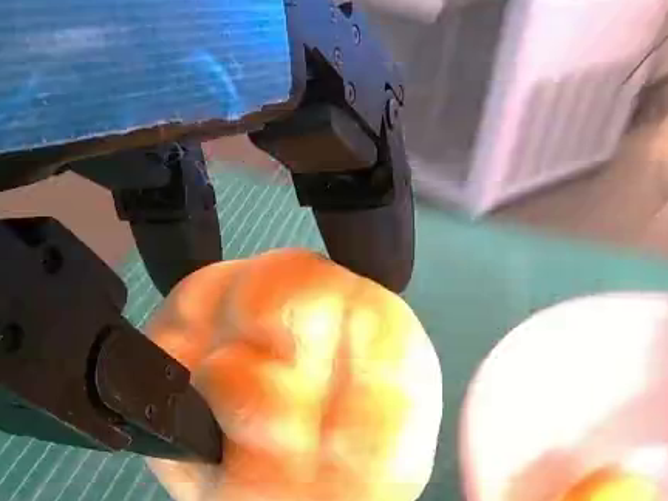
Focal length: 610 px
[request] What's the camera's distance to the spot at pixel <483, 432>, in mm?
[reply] 241 mm
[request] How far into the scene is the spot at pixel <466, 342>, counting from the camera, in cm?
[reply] 39.0 cm
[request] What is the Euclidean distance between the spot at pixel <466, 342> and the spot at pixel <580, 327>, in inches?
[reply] 4.5 in
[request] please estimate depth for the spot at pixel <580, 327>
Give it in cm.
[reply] 28.3 cm
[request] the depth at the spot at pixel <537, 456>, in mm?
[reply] 287 mm
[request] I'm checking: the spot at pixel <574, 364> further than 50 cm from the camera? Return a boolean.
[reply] False
